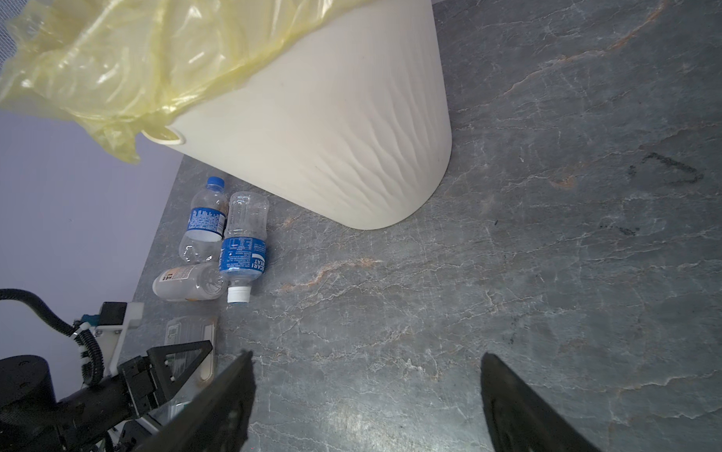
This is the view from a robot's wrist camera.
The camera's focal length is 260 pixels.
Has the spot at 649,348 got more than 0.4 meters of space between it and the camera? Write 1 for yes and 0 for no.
0
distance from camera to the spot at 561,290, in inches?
9.9 inches
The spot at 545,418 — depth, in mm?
65 millimeters
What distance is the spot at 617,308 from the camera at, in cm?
22.9 centimeters
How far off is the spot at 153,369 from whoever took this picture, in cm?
34.6 centimeters
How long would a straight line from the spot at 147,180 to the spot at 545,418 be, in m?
0.830 meters
